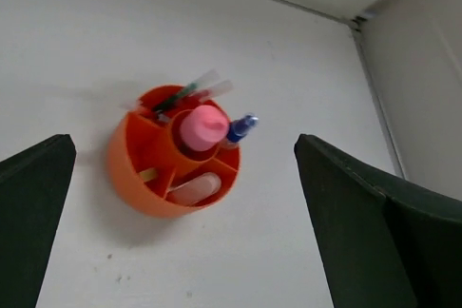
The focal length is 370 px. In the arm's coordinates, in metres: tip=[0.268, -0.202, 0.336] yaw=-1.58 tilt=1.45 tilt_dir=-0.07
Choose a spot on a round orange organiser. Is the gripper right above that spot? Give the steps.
Round orange organiser: at (144, 144)
Going straight down, the gripper lands at: (56, 256)
Gap right in the picture ~ 0.069 m
Gap up in the picture ~ 0.124 m
Picture right, in the arm's axes = (cos(yaw), sin(yaw)) = (cos(-1.58), sin(-1.58)) = (-0.009, -1.000)
Picture up, in the arm's axes = (-sin(yaw), cos(yaw)) = (1.000, -0.009)
Move = gap right * picture right + gap up * picture up = 0.069 * (-0.009, -1.000) + 0.124 * (1.000, -0.009) = (0.123, -0.070) m
Target = tip + move = (0.268, -0.202) + (0.123, -0.070) = (0.391, -0.272) m
Length of the move = sqrt(0.123**2 + (-0.070)**2) = 0.142 m
Lined up (within 0.02 m)? 0.142 >= 0.02, so no
